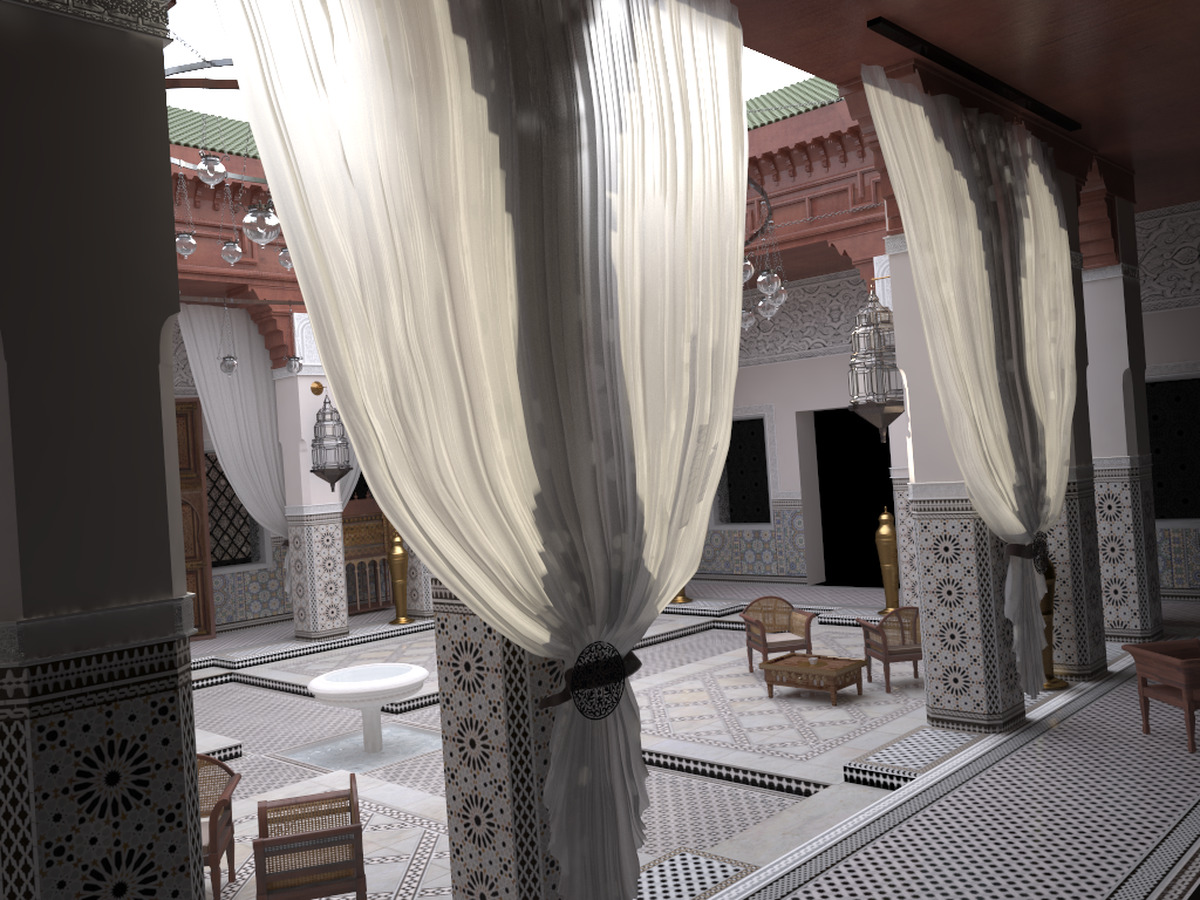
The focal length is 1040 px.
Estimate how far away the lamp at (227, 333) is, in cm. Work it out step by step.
Endpoints: (223, 305), (233, 373)
Physical span ≈ 31.8 cm
Apparent span = √((233 - 223)² + (373 - 305)²) = 69 px
Depth = focal length · physical span / apparent span = 1040 · 31.8 / 69 = 479.3 cm
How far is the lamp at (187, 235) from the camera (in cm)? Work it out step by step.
Endpoints: (183, 174), (184, 258)
Physical span ≈ 31.7 cm
Apparent span = √((184 - 183)² + (258 - 174)²) = 84 px
Depth = focal length · physical span / apparent span = 1040 · 31.7 / 84 = 392.5 cm
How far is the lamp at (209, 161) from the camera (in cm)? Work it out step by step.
Endpoints: (207, 78), (212, 188)
Physical span ≈ 31.9 cm
Apparent span = √((212 - 207)² + (188 - 78)²) = 110 px
Depth = focal length · physical span / apparent span = 1040 · 31.9 / 110 = 301.6 cm
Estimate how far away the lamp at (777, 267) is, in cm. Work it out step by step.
Endpoints: (770, 221), (777, 308)
Physical span ≈ 32.0 cm
Apparent span = √((777 - 770)² + (308 - 221)²) = 87 px
Depth = focal length · physical span / apparent span = 1040 · 32.0 / 87 = 382.5 cm
